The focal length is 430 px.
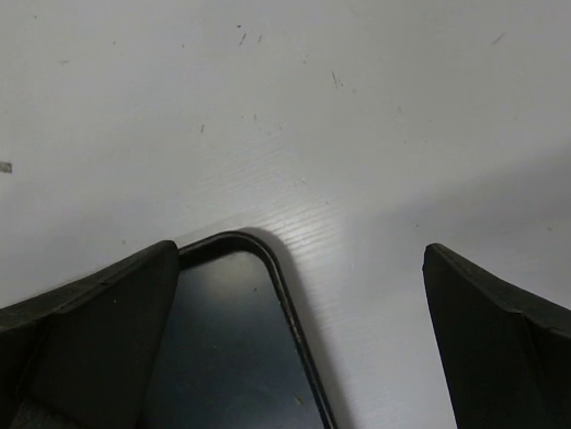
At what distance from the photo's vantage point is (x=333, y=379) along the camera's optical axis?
0.329m

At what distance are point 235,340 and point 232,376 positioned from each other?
2.9 cm

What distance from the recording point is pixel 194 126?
0.360m

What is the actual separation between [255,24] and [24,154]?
242mm

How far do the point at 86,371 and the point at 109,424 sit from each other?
2.0cm

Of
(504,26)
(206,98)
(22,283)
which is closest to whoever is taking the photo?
(504,26)

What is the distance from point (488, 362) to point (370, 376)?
0.251 metres

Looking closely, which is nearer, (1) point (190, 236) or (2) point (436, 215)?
(2) point (436, 215)

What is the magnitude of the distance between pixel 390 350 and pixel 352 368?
0.032 m

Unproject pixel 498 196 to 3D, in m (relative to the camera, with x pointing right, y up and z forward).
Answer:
(0.152, 0.012, 0.297)

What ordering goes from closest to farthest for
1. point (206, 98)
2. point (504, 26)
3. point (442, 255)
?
point (442, 255)
point (504, 26)
point (206, 98)

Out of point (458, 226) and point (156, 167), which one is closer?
point (458, 226)

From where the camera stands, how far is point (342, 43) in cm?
32.7

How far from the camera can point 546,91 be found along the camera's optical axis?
28.8cm

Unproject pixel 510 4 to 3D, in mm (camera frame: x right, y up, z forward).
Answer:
(164, 153, 295)

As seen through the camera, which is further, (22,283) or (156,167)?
(22,283)

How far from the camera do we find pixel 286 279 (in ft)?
1.112

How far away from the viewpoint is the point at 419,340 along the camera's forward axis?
313 mm

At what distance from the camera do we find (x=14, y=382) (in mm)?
76

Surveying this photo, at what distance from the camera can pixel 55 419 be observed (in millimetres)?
87

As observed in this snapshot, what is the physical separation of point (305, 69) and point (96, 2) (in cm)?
20.4

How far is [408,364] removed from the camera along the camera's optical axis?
0.315m

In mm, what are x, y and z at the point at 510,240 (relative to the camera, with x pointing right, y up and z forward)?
(160, -19, 295)
